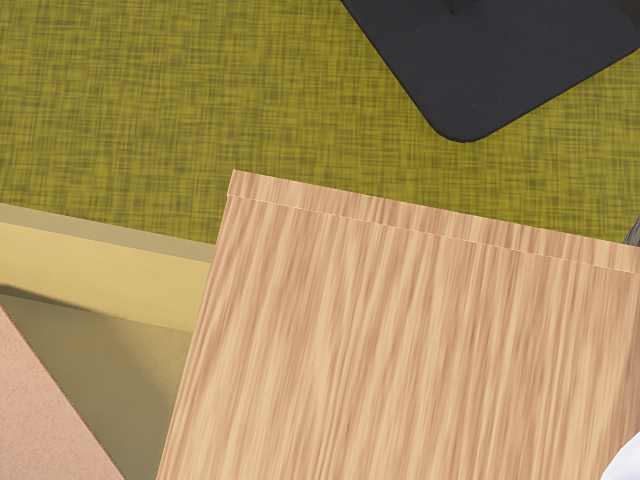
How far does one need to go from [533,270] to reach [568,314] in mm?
20

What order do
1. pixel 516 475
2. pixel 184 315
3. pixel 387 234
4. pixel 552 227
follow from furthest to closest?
1. pixel 552 227
2. pixel 184 315
3. pixel 387 234
4. pixel 516 475

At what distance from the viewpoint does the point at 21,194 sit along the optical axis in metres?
0.805

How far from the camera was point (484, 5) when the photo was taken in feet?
2.766

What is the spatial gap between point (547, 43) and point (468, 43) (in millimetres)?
52

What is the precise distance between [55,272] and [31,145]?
10.90 inches

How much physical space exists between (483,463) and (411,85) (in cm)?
42.2

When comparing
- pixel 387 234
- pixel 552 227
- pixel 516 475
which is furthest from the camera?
pixel 552 227

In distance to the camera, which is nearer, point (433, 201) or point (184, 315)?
point (184, 315)

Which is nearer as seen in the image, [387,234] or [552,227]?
[387,234]

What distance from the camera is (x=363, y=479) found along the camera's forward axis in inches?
17.17

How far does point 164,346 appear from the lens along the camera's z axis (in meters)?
0.603

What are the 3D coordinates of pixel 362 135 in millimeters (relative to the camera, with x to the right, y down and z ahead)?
(27, -67, 820)

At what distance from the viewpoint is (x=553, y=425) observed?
0.443 metres

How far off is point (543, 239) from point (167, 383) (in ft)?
0.695

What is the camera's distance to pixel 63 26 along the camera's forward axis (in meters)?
0.849

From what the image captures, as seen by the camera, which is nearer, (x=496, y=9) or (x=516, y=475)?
(x=516, y=475)

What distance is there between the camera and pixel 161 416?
59.1 cm

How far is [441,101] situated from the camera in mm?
818

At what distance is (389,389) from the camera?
1.468 ft

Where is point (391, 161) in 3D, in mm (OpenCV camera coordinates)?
(46, -50, 813)

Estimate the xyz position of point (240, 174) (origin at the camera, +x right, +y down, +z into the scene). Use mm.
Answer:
(-30, -25, 476)

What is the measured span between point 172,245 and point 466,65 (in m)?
0.374
